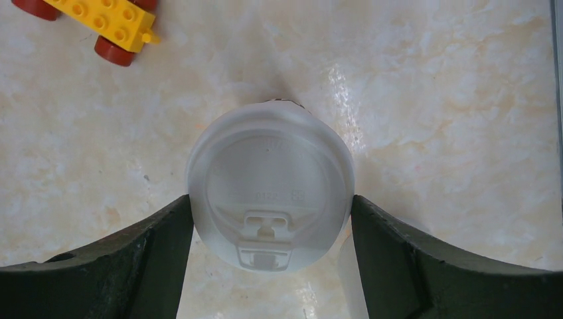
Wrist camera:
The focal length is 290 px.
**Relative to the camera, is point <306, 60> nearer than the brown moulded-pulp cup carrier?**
I don't see the brown moulded-pulp cup carrier anywhere in the frame.

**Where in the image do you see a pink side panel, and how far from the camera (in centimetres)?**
I don't see any pink side panel in this image.

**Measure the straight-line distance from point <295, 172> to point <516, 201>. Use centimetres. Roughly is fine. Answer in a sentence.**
From point <295, 172> to point <516, 201> it is 27 cm.

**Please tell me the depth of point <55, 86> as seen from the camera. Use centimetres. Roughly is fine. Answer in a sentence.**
Point <55, 86> appears at a camera distance of 25 cm.

